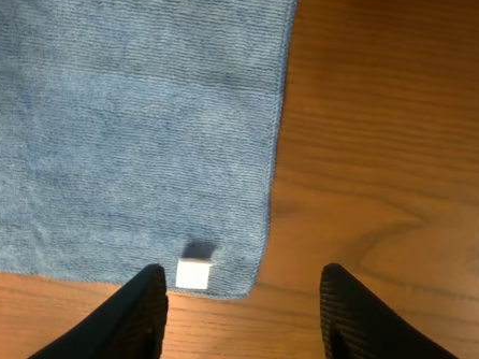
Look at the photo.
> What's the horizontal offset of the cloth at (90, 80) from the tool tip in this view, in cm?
8.5 centimetres to the left
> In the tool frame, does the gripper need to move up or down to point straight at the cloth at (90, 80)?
Up
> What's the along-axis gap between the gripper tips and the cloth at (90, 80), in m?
About 0.126 metres
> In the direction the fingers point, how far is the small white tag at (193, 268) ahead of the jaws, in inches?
About 4.4 inches
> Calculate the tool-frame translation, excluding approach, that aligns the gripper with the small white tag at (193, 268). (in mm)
31 millimetres to the left, then 90 millimetres down
